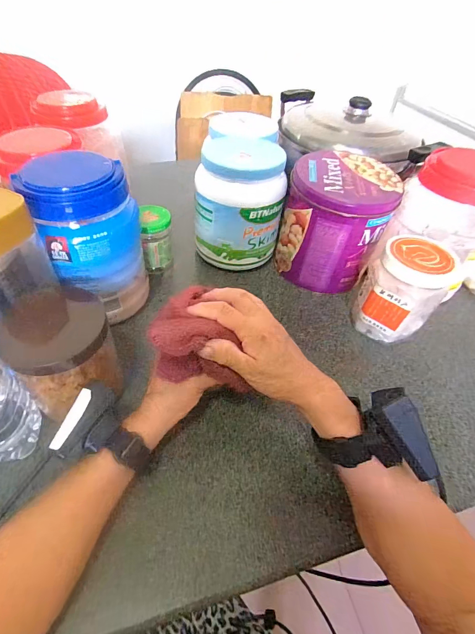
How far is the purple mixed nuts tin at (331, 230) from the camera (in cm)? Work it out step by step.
Opposite edges: (354, 153), (318, 293)
Physical size ≈ 22.6 cm
Apparent size = √((354 - 318)² + (293 - 153)²) = 145 px
Focal length ≈ 330 px
Depth = focal length · physical size / apparent size = 330 · 22.6 / 145 = 51.4 cm
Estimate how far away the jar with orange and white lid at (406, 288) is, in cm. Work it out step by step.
Opposite edges: (434, 241), (369, 338)
Physical size ≈ 16.0 cm
Apparent size = √((434 - 369)² + (338 - 241)²) = 117 px
Depth = focal length · physical size / apparent size = 330 · 16.0 / 117 = 45.1 cm
